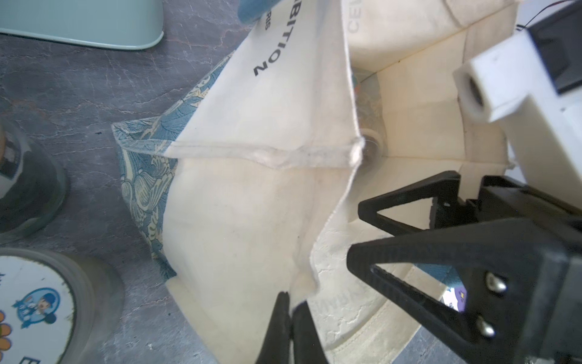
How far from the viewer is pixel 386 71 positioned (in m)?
0.237

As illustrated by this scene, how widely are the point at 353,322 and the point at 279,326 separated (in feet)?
0.465

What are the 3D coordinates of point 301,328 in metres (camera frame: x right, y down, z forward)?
(0.004, 0.046, 0.069)

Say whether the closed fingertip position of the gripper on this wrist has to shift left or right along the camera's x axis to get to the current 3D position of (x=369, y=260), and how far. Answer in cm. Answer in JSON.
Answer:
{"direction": "right", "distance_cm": 4.6}

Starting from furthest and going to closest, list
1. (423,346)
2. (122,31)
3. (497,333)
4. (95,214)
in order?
(423,346) > (122,31) > (95,214) > (497,333)

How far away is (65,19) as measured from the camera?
0.197 m

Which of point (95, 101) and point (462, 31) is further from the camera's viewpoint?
point (95, 101)

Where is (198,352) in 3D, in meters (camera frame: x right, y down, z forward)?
(-0.088, 0.152, 0.197)

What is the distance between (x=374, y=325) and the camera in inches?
6.83

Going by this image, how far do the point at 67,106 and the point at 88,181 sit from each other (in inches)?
3.21

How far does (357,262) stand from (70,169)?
0.271 metres

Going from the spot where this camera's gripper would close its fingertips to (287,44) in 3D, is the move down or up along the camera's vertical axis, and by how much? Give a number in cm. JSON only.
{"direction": "up", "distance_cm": 12.8}

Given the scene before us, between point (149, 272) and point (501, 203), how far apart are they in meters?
0.274

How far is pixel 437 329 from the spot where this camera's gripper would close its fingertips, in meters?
0.076

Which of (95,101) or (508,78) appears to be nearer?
(508,78)

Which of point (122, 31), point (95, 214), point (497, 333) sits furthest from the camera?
point (122, 31)

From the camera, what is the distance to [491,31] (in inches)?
6.03

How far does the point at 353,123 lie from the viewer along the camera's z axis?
0.247 feet

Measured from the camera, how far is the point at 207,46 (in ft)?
1.013

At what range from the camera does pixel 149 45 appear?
0.248m

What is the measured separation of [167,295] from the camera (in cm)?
20.0

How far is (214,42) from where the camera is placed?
317 mm

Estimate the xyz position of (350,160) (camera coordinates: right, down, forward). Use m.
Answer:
(0.022, -0.008, 0.073)

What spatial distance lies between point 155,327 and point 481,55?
0.297 m

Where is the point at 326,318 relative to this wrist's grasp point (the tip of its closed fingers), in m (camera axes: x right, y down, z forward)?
(0.034, 0.064, 0.092)

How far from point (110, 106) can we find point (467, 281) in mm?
339

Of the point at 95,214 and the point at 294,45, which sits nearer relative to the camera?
the point at 294,45
